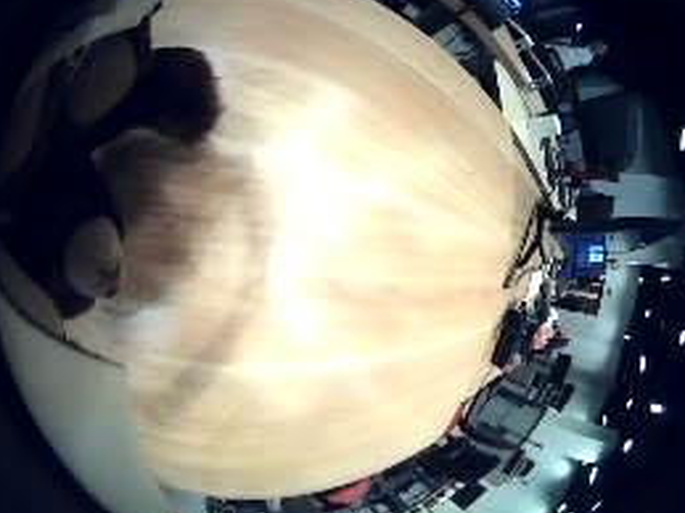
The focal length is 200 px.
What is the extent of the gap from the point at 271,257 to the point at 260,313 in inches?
1.69

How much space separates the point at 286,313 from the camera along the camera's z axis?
0.492 ft

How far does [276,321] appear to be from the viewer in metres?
0.147

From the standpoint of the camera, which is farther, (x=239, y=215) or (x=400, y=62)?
(x=400, y=62)

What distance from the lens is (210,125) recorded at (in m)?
0.101

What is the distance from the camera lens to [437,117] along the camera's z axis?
0.601 feet

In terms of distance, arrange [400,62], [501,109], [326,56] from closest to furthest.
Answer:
[326,56] < [400,62] < [501,109]

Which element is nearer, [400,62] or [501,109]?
[400,62]

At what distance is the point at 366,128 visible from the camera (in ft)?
0.490

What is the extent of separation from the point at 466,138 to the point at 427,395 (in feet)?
1.274

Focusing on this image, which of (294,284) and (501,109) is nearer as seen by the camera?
(294,284)

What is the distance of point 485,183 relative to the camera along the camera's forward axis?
0.243 metres

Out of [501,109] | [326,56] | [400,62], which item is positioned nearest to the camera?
[326,56]

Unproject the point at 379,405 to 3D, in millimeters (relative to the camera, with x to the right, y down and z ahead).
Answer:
(45, 193, 220)

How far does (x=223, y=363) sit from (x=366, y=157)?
0.678ft

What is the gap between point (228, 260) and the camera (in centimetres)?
12.5

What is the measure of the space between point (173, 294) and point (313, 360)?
0.409 feet

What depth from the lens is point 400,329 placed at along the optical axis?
206mm

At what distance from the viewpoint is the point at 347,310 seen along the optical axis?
173 millimetres

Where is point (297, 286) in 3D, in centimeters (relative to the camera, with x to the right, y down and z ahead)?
(-3.4, 2.4, 15.0)

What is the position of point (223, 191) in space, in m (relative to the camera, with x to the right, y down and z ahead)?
(-0.080, -0.041, 0.116)

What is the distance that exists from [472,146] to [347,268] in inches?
9.69

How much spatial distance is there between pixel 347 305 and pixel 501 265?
31.3cm
